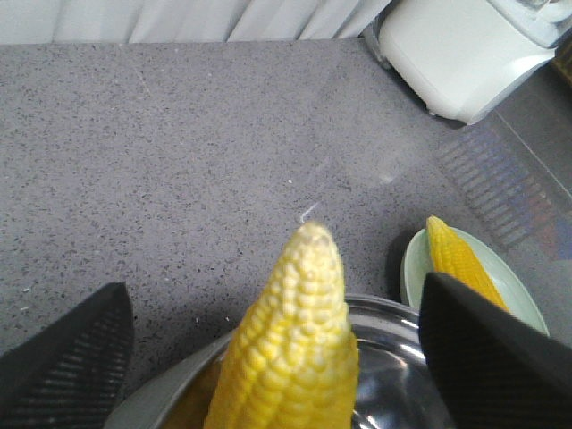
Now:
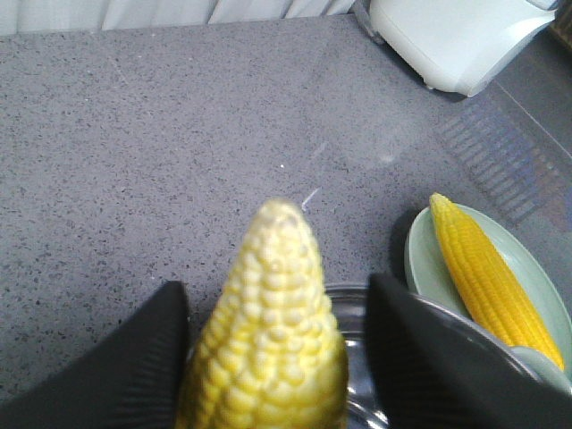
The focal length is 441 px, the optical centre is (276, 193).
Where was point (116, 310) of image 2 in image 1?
[132, 307]
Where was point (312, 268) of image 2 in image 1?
[337, 279]
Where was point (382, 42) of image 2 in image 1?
[389, 67]
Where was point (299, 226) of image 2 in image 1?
[330, 244]
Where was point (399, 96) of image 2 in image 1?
[403, 120]
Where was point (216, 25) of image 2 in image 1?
[235, 43]
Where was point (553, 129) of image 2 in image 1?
[548, 159]
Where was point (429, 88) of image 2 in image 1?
[431, 113]
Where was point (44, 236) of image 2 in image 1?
[70, 234]
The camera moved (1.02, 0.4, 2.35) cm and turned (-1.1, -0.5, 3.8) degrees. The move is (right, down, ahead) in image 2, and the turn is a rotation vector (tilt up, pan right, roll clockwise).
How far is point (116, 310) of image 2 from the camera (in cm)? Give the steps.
Same point in image 1: (132, 307)
Lens distortion: small
Without the rotation = (132, 307) rotated by (1.1, 0.5, -3.8) degrees = (144, 307)
Parallax in x = 144 − 116 = 28 px
Pixels from centre = 144 − 276 = -132 px
Depth = (focal length × move right − pixels from centre × move ahead) ÷ parallax = (441 × 1.02 − (-132) × 2.35) ÷ 28 = (449.82 − (-310.2)) ÷ 28 = 760.02 ÷ 28 = 27.1 cm
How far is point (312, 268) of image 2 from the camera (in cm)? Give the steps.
Same point in image 1: (337, 279)
Lens distortion: small
Without the rotation = (337, 279) rotated by (1.1, 0.5, -3.8) degrees = (346, 266)
Parallax in x = 346 − 312 = 34 px
Pixels from centre = 346 − 276 = 70 px
Depth = (focal length × move right − pixels from centre × move ahead) ÷ parallax = (441 × 1.02 − 70 × 2.35) ÷ 34 = (449.82 − 164.5) ÷ 34 = 285.32 ÷ 34 = 8.4 cm
